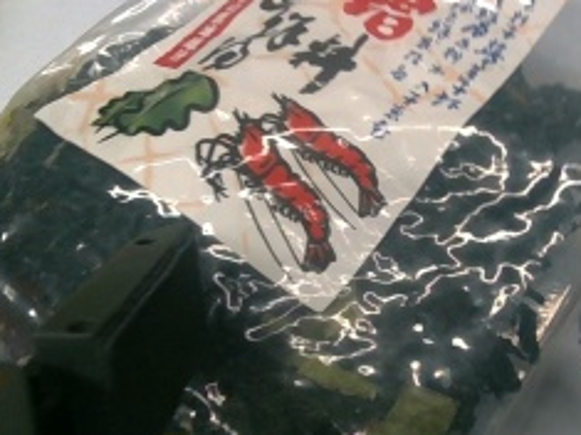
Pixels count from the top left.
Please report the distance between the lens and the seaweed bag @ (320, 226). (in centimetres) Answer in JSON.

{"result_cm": 10.9}

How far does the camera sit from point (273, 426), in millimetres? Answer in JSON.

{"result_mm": 93}

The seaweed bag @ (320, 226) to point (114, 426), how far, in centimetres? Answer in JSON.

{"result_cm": 5.7}

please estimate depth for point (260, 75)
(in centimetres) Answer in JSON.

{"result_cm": 13.5}

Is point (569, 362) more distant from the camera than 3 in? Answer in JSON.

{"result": true}

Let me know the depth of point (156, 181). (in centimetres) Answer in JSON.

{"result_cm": 12.2}

